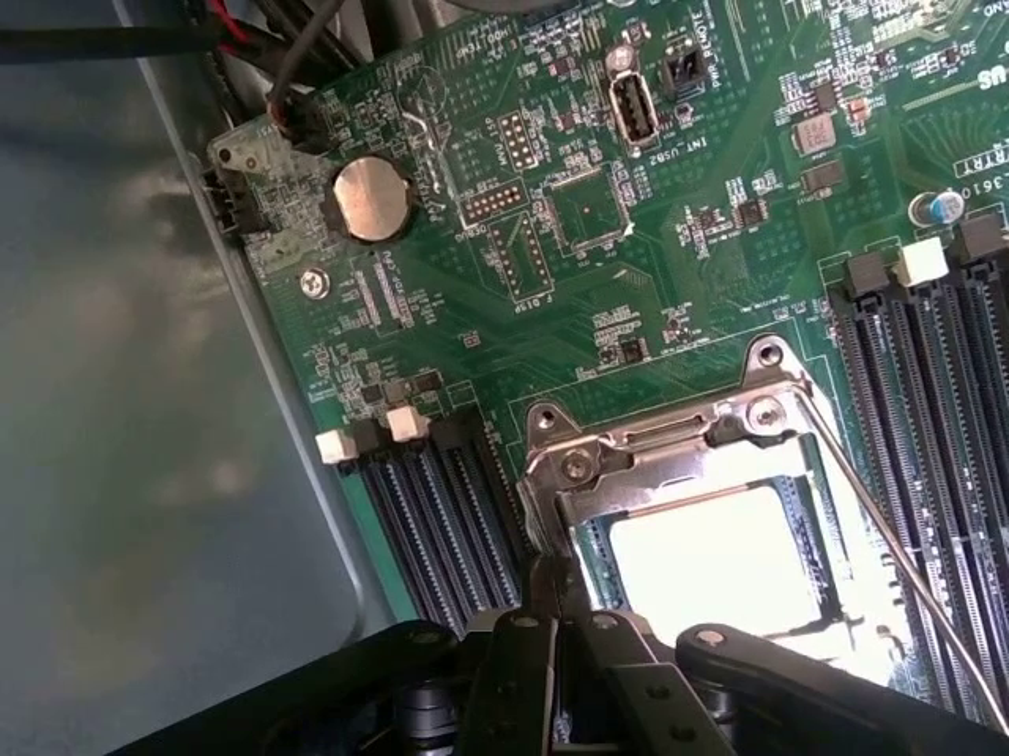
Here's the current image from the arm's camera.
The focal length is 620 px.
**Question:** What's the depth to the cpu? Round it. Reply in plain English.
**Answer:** The camera depth at the cpu is 6 inches.

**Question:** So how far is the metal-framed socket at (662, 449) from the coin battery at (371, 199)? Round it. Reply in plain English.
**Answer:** The coin battery lies at a distance from the metal-framed socket of about 4 inches.

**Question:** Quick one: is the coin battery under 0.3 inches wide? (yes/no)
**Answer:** No

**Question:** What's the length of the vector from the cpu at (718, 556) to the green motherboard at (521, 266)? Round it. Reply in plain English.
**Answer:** distance from the cpu to the green motherboard is roughly 3 inches

